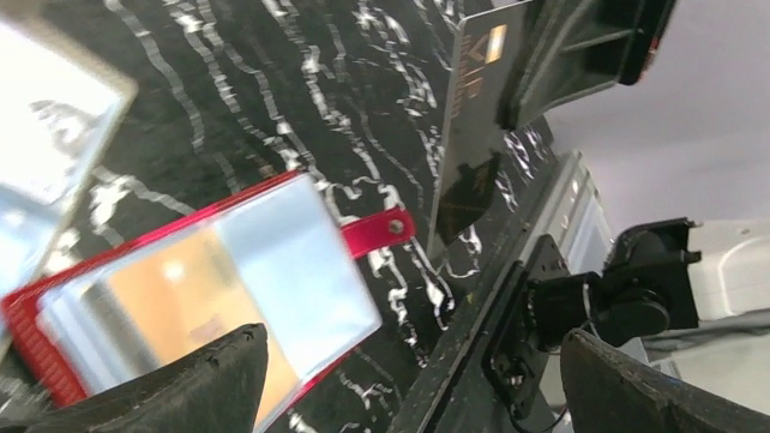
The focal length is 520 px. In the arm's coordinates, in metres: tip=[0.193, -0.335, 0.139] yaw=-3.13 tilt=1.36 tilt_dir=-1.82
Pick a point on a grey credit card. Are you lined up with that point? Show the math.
Grey credit card: at (494, 30)
Spot straight below the gripper: (184, 381)
Error right in the image ≈ 0.001 m
Error up in the image ≈ 0.096 m
Image right, in the arm's axes = (cos(yaw), sin(yaw)) = (cos(-3.13), sin(-3.13)) = (-1.000, -0.012)
Image up, in the arm's axes = (-sin(yaw), cos(yaw)) = (0.012, -1.000)
Move = error right × image right + error up × image up = 0.001 × (-1.000, -0.012) + 0.096 × (0.012, -1.000) = (0.000, -0.096) m
New position = tip + move = (0.193, -0.335) + (0.000, -0.096) = (0.193, -0.431) m
Distance to move = √(0.000² + (-0.096)²) = 0.096 m
Lined up (within 0.02 m)? 0.096 ≥ 0.02, so no
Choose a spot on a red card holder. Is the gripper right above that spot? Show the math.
Red card holder: at (382, 229)
Spot straight below the gripper: (184, 381)
Error right in the image ≈ 0.089 m
Error up in the image ≈ 0.098 m
Image right, in the arm's axes = (cos(yaw), sin(yaw)) = (cos(-3.13), sin(-3.13)) = (-1.000, -0.012)
Image up, in the arm's axes = (-sin(yaw), cos(yaw)) = (0.012, -1.000)
Move = error right × image right + error up × image up = 0.089 × (-1.000, -0.012) + 0.098 × (0.012, -1.000) = (-0.088, -0.099) m
New position = tip + move = (0.193, -0.335) + (-0.088, -0.099) = (0.105, -0.434) m
Distance to move = √((-0.088)² + (-0.099)²) = 0.132 m
Lined up (within 0.02 m)? 0.132 ≥ 0.02, so no
